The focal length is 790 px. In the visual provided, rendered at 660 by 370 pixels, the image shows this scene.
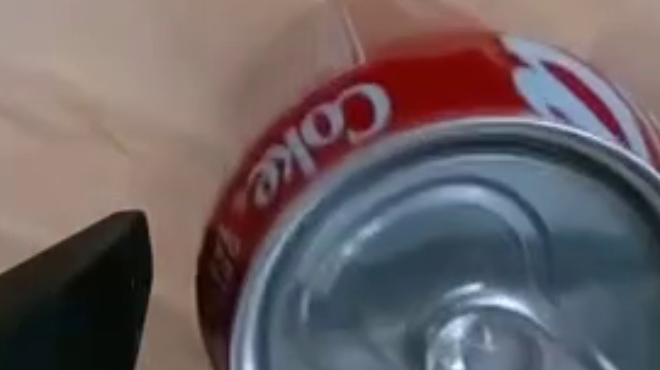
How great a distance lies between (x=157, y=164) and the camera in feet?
0.671

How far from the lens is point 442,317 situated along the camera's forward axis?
3.96 inches

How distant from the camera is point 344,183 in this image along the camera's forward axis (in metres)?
0.094

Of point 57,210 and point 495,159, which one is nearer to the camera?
point 495,159

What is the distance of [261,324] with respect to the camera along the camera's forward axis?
0.100m

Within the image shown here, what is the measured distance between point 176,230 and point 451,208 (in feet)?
0.413

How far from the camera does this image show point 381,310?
10.1cm

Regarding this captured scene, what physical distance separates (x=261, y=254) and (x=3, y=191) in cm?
13.3

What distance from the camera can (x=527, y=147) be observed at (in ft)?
0.308

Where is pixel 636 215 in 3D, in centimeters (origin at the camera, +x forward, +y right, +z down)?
(9.8, 3.9, 0.4)

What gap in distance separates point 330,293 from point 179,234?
11.7 centimetres

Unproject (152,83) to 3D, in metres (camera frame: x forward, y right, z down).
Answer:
(0.198, -0.044, -0.025)

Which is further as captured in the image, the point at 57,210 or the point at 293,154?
the point at 57,210

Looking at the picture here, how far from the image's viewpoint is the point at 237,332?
99mm

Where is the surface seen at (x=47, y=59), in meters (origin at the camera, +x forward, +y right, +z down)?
(0.196, -0.069, -0.031)

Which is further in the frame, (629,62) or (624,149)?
(629,62)

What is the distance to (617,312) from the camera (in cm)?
10.2

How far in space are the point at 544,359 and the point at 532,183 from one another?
24 millimetres

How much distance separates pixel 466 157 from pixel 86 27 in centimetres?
13.0

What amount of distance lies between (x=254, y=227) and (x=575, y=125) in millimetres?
42

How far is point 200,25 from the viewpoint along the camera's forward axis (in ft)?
0.634
